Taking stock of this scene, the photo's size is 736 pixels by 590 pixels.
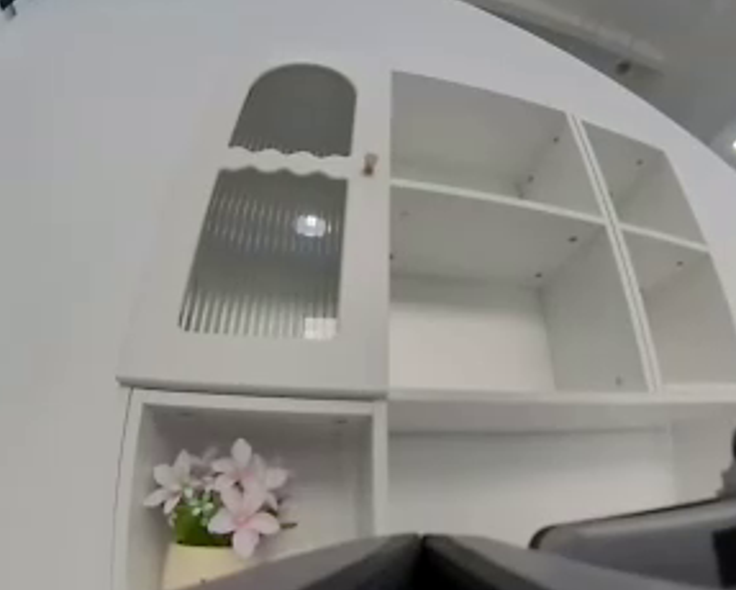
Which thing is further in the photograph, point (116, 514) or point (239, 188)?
point (239, 188)

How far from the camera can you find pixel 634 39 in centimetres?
355.4

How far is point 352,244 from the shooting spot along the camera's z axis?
0.495 metres

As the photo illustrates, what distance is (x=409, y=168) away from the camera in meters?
0.925

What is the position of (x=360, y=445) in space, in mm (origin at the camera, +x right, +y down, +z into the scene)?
(-13, 202, 496)

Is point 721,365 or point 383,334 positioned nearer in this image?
point 383,334

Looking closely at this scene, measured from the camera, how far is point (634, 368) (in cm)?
50.4

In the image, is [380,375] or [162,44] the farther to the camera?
[162,44]

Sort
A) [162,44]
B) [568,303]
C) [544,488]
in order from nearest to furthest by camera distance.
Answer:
[544,488], [568,303], [162,44]

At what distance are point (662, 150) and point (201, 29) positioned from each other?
56.43 inches

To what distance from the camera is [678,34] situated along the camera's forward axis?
331.4cm

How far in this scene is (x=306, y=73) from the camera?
2.200ft

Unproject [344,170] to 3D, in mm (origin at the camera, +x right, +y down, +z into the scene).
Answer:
(-35, -181, 557)

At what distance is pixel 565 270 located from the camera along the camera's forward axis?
727mm

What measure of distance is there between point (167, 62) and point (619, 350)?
1.369m

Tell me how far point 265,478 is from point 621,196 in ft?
3.538

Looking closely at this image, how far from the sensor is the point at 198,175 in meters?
0.526

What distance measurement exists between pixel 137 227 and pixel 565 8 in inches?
191.04

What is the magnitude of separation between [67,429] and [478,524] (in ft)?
2.349

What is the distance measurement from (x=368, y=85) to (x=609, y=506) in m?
0.924

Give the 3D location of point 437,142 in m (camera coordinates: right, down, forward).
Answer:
(0.156, -0.359, 0.873)

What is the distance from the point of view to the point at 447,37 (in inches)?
52.96

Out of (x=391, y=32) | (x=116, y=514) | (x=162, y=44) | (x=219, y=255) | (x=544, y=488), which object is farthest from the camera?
(x=391, y=32)
